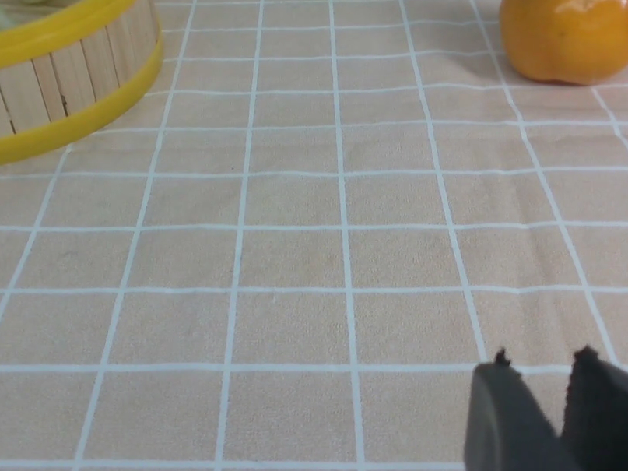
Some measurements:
[request] Pixel (18, 57) vs pixel (429, 322), which is nearer the lens? Use a full sentence.
[reply] When pixel (18, 57) and pixel (429, 322) are compared by distance to the camera, the closer is pixel (429, 322).
[request] Which of these two is further from the camera: pixel (605, 390), pixel (538, 133)? Use a full sentence.
[reply] Comparing how far pixel (605, 390) and pixel (538, 133) are from the camera, the farther is pixel (538, 133).
[request] Between pixel (31, 261) and pixel (263, 147), which is further from where the shot was taken? Use a full sentence.
[reply] When pixel (263, 147) and pixel (31, 261) are compared by camera distance, the farther is pixel (263, 147).
[request] Guess how far pixel (416, 194) is from the lens. Measure in centimetres. Use a full sentence.
[reply] Judging by eye, pixel (416, 194) is 34.4 cm from the camera.
[request] Distance, pixel (18, 57) to pixel (416, 194) in centimetres? Use a full sentence.
[reply] In the real scene, pixel (18, 57) and pixel (416, 194) are separated by 20.3 cm, point to point.
[request] Estimate the distance that separates pixel (429, 322) and pixel (605, 390). Measure in centimetres. Use a full sentence.
[reply] In the real scene, pixel (429, 322) and pixel (605, 390) are separated by 18.5 cm, point to point.
[request] Using depth, how far is pixel (263, 147) from pixel (538, 133) in centimetres? Use a full sentence.
[reply] Pixel (263, 147) and pixel (538, 133) are 14.4 cm apart.
